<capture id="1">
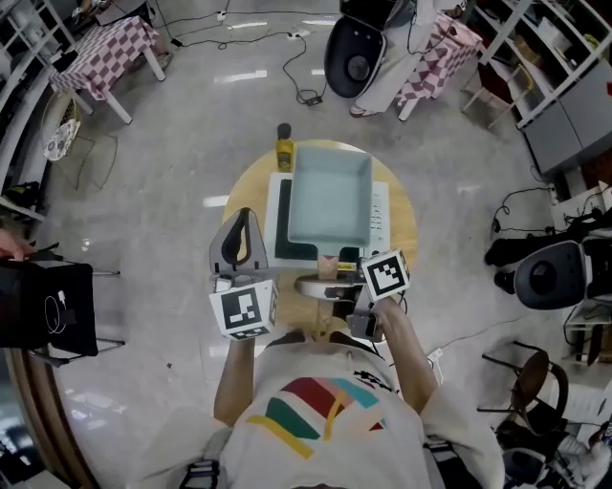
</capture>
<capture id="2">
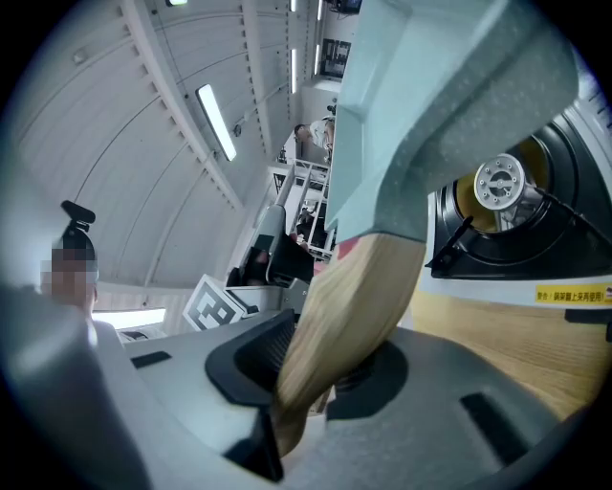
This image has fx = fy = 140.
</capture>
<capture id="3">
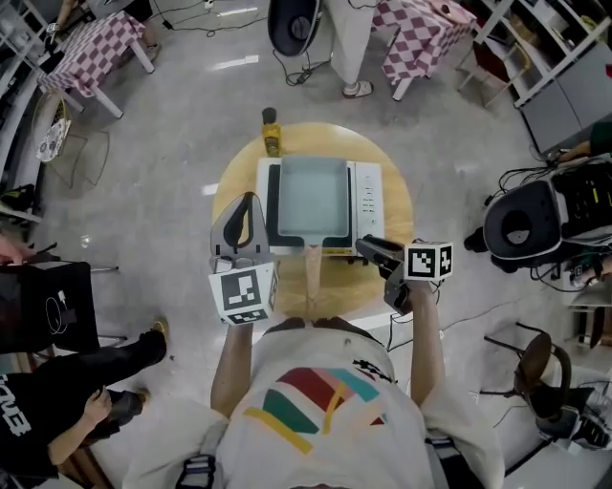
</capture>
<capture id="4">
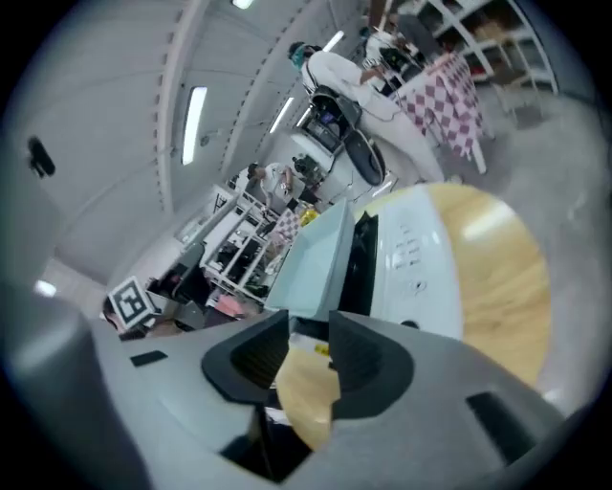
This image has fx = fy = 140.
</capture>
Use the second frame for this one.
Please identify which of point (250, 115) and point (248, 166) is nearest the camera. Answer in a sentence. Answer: Point (250, 115) is closer to the camera.
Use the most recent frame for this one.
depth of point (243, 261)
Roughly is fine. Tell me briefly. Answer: Maybe 3.2 meters.
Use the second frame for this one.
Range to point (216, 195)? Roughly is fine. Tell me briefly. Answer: Roughly 2.4 meters.
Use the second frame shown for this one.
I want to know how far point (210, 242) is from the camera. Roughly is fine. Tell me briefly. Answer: 2.6 meters or so.
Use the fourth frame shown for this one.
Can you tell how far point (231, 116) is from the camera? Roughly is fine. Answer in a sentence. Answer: The depth is 2.3 meters.
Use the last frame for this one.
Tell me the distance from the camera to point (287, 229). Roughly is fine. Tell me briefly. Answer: Somewhere near 2.0 meters.
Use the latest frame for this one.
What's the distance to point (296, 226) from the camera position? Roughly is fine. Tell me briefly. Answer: About 2.1 meters.
